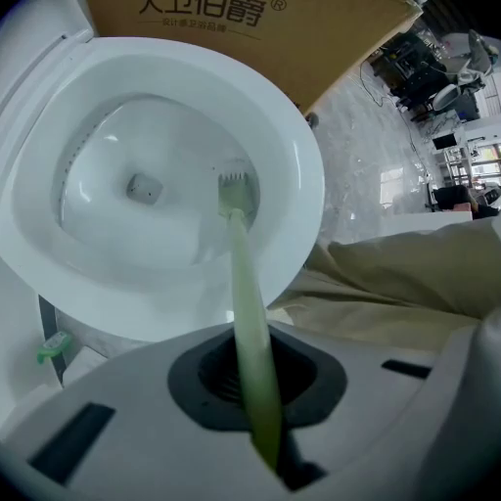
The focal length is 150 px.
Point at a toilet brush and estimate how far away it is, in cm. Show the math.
Location: (243, 285)
Edge pixels: (233, 325), (265, 320)
Span in the image = √((265 - 233)² + (325 - 320)²) = 32 px
Physical span ≈ 2.0 cm
Depth = focal length × physical span / span in the image = 150 × 2.0 / 32 = 9.4 cm
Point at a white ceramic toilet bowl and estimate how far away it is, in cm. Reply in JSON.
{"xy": [299, 167], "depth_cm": 12.7}
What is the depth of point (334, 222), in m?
0.661
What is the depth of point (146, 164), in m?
0.281
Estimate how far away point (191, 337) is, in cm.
7.8
